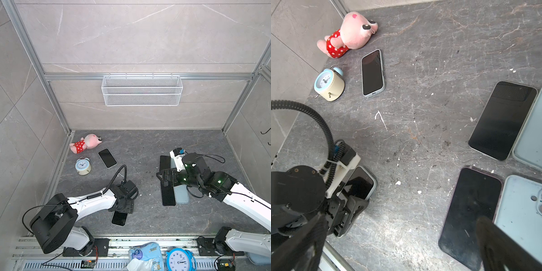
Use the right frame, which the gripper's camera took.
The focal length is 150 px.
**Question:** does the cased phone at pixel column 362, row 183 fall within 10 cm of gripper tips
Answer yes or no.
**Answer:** no

